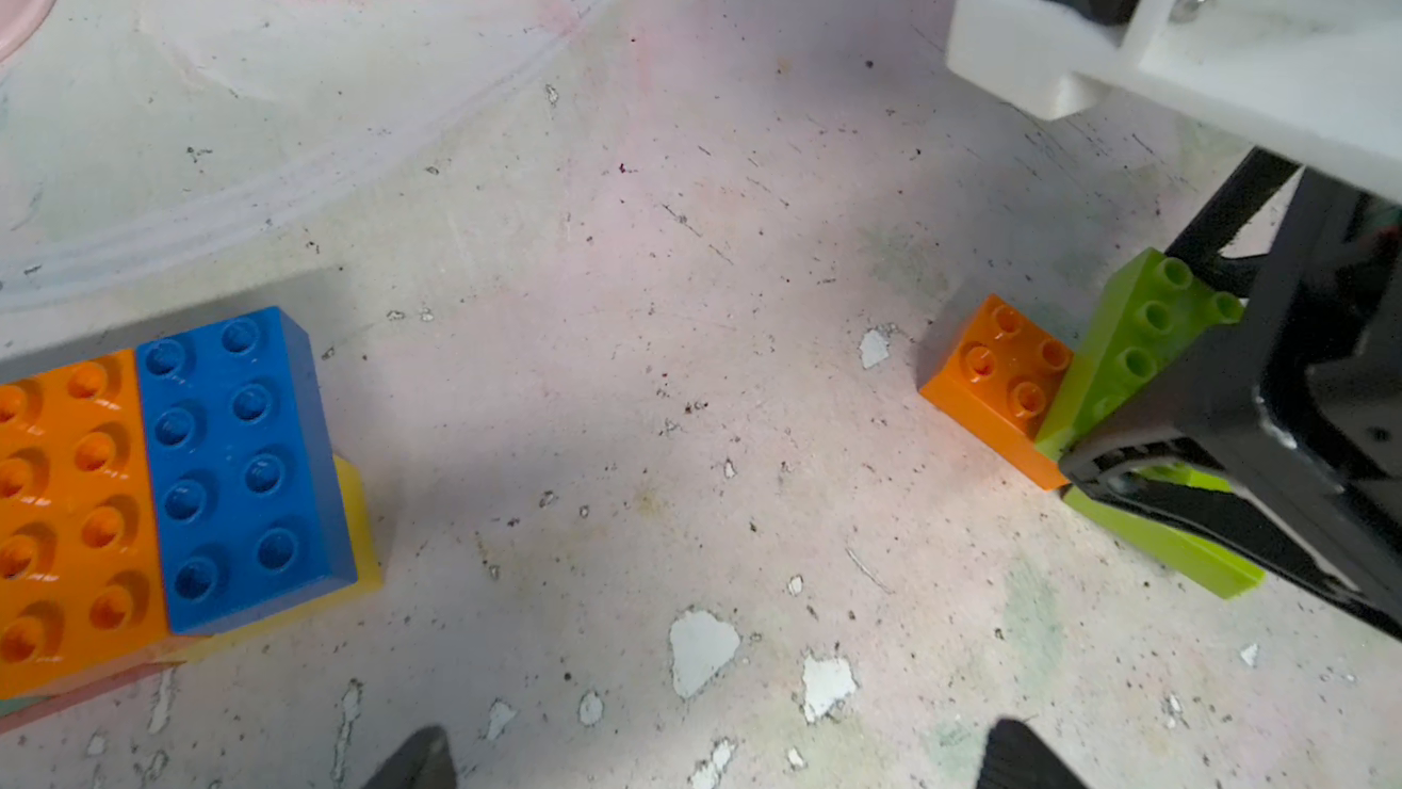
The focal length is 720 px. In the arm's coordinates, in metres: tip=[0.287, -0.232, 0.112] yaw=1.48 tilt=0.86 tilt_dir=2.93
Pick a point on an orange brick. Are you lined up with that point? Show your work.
Orange brick: pixel (993, 385)
Where the gripper would land if lowered straight down: (665, 685)
Offset right in the image ~ 0.091 m
Offset up in the image ~ 0.073 m
Image right, in the arm's axes = (cos(yaw), sin(yaw)) = (cos(1.48), sin(1.48)) = (0.091, 0.996)
Image up, in the arm's axes = (-sin(yaw), cos(yaw)) = (-0.996, 0.091)
Move = offset right * image right + offset up * image up = 0.091 * (0.091, 0.996) + 0.073 * (-0.996, 0.091) = (-0.064, 0.097) m
Target = tip + move = (0.287, -0.232) + (-0.064, 0.097) = (0.223, -0.135) m
Length of the move = sqrt((-0.064)**2 + 0.097**2) = 0.116 m
Lined up (within 0.02 m)? 0.116 >= 0.02, so no
